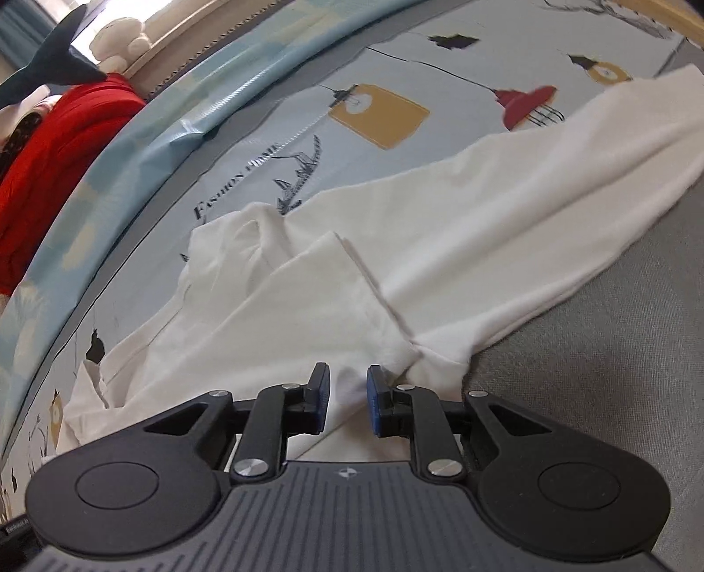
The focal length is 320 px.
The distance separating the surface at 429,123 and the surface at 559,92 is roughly 0.139 metres.
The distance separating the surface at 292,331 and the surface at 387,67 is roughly 0.334 metres.
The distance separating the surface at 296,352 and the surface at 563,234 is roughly 0.180 metres.
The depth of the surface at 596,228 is 0.167 metres.
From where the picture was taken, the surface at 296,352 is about 0.178 metres away.
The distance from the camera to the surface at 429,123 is 0.260 metres.
